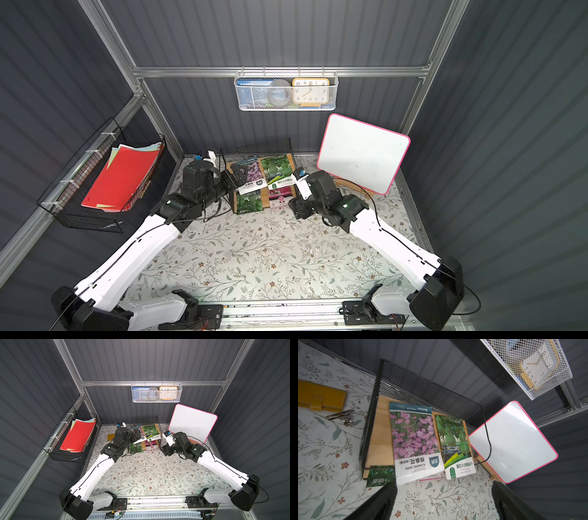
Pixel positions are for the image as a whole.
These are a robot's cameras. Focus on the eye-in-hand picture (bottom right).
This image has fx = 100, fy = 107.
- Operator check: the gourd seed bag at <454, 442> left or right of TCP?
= right
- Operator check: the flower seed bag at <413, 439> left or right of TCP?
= left
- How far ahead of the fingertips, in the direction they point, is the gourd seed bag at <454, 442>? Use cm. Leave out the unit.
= 20.0
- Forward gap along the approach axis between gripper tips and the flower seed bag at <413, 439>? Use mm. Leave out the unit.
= 138
